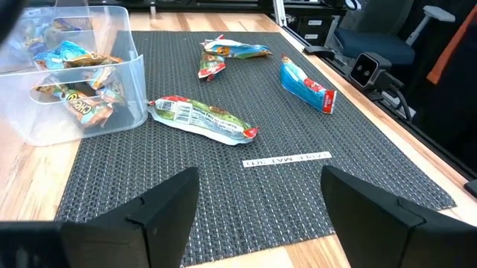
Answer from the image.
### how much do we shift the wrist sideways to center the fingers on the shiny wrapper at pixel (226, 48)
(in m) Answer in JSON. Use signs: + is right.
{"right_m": -0.036}

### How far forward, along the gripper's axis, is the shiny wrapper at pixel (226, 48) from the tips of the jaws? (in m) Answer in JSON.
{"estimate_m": 0.351}

